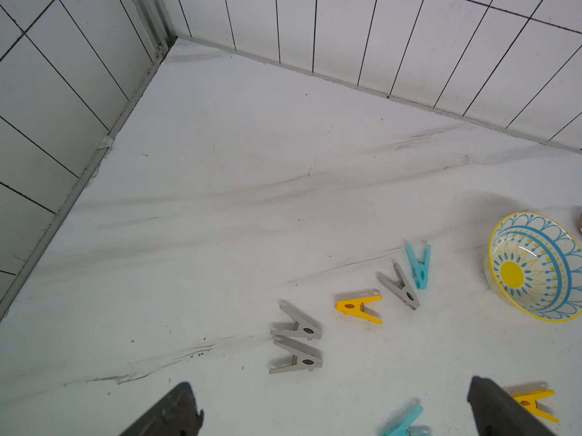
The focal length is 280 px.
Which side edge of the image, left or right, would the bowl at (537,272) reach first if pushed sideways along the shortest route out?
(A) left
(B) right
B
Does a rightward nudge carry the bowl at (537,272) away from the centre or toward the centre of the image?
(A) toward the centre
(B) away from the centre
B
